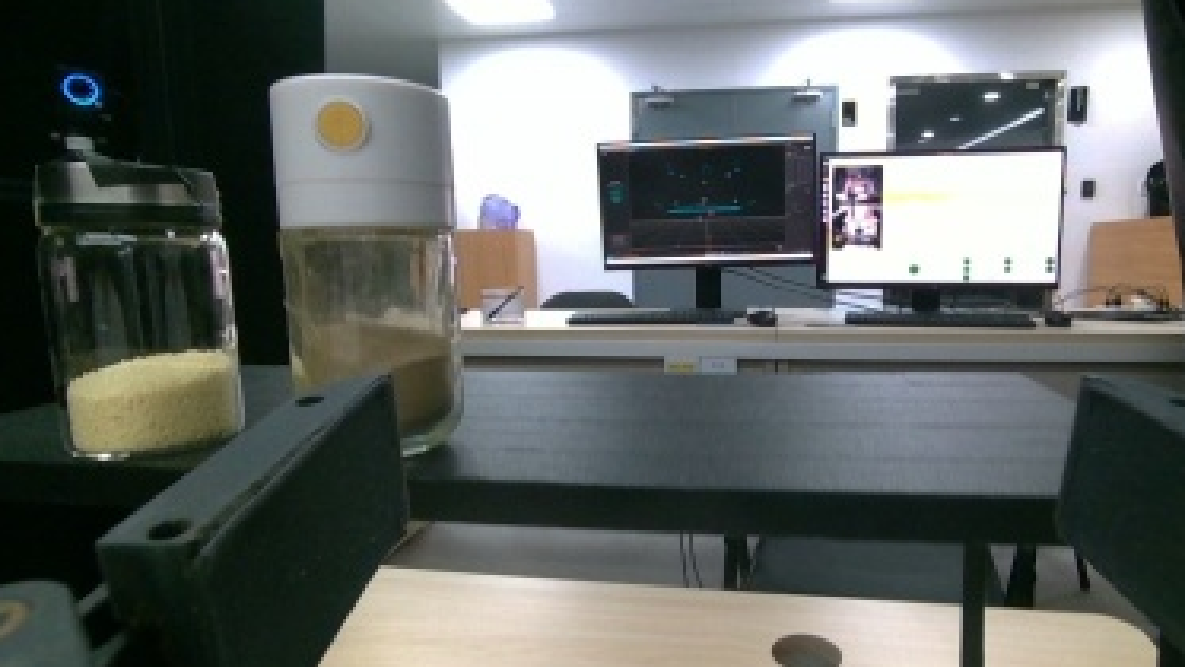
<question>From end to end, how long is the jar seen at x=131, y=252? Round it.</question>
<answer>approximately 10 cm</answer>
<question>Can you tell how far the jar seen at x=131, y=252 is from the camera? Round it.</question>
<answer>approximately 24 cm</answer>
<question>Quick check: how far is the jar seen at x=131, y=252 from the white lid seen at x=360, y=125? Round it.</question>
<answer>approximately 10 cm</answer>
